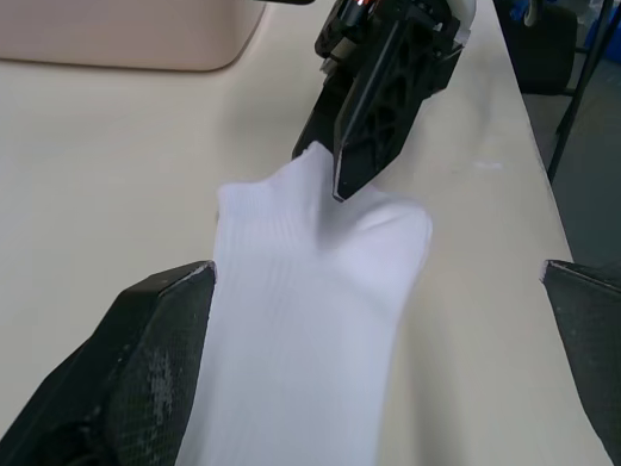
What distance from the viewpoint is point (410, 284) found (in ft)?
0.658

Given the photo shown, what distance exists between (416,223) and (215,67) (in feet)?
0.638

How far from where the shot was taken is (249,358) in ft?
0.573

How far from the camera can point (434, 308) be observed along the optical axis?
193mm

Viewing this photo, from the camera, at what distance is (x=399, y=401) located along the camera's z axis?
0.167m

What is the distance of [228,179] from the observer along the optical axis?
9.89 inches

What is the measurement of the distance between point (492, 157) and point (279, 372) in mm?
174

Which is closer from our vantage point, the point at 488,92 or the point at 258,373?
the point at 258,373

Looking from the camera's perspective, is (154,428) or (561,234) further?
(561,234)

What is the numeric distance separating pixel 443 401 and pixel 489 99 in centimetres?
21.3

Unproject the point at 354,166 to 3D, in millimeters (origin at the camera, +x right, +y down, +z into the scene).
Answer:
(18, -27, 188)

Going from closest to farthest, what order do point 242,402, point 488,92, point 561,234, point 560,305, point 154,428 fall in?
1. point 154,428
2. point 560,305
3. point 242,402
4. point 561,234
5. point 488,92

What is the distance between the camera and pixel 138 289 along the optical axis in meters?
0.078

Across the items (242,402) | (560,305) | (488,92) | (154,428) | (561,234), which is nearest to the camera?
(154,428)

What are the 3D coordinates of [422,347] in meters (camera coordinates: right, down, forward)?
(0.044, 0.045, 0.181)

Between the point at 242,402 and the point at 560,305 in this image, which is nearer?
the point at 560,305

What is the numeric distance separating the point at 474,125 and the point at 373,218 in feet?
0.366

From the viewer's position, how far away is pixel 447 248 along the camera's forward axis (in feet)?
0.700

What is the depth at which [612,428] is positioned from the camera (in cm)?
7.4

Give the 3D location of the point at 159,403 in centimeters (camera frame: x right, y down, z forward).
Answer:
(-2.2, 2.5, 7.1)

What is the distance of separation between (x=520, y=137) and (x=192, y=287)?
247mm

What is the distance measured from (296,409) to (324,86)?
0.148 metres

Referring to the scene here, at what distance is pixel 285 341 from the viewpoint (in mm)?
179
